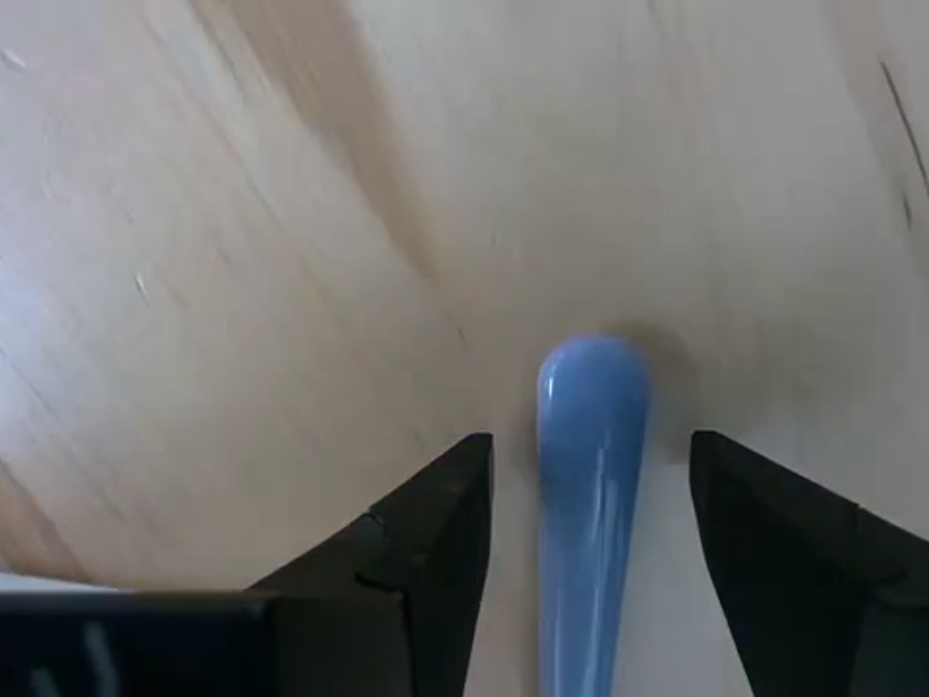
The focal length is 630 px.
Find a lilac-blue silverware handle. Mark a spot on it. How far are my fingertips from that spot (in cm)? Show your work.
Where the fingertips would meet: pixel (598, 463), depth ≈ 11.0 cm
Lilac-blue silverware handle: pixel (591, 405), depth ≈ 10.6 cm
Forward = object depth - fingertip depth = 10.6 - 11.0 = -0.4 cm
Right of the fingertips ≈ -0.1 cm
Down from the fingertips ≈ -1.0 cm
Straight-line distance = √(forward² + right² + down²) = √((-0.4)² + (-0.1)² + (-1.0)²) = 1.1 cm
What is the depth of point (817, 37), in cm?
9.3
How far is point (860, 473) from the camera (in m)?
0.12
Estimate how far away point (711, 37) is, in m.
0.09
